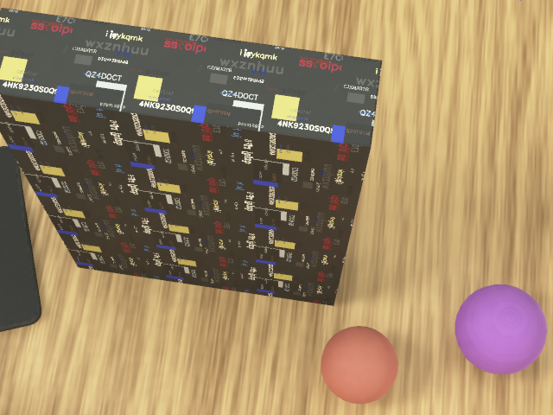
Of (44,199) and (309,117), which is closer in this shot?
(309,117)

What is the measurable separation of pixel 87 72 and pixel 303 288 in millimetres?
289

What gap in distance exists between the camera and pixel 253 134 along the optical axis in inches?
19.81

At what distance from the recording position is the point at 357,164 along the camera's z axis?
1.700 feet

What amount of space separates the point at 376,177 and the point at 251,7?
0.194 meters

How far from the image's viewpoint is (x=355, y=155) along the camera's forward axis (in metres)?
0.508

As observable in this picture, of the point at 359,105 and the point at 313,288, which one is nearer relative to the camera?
the point at 359,105

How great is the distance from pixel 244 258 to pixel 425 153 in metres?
0.209

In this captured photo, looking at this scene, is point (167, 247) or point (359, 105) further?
point (167, 247)

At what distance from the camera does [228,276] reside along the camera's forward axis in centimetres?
73.9

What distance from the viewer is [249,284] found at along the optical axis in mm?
752

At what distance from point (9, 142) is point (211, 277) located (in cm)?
23.1

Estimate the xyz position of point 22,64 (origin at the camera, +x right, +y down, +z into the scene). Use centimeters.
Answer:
(-13.2, -7.4, 51.1)

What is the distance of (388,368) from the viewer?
70.4 centimetres

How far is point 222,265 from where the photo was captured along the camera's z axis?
2.354 feet

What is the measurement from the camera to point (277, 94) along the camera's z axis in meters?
0.506

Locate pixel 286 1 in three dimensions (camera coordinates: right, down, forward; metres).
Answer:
(0.009, -0.183, 0.872)
